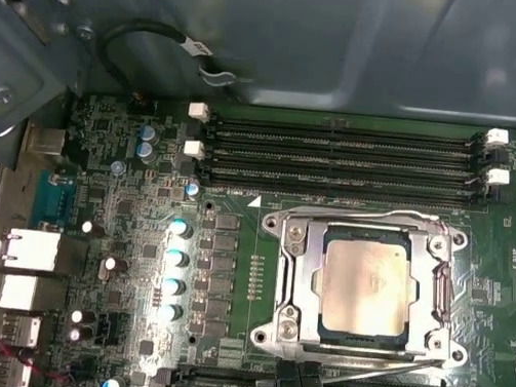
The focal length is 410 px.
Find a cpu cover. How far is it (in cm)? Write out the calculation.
Pixel: (294, 281)
Endpoints: (275, 291), (453, 297)
Size in the image = sqrt((453 - 275)^2 + (297 - 291)^2) = 178 px
Physical size ≈ 8.5 cm
Depth = focal length * physical size / size in the image = 410 * 8.5 / 178 = 19.6 cm
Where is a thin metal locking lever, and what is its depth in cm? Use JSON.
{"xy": [390, 371], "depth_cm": 18.9}
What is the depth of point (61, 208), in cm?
20.0
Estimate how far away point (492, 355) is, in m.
0.192
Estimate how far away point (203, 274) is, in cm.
19.9
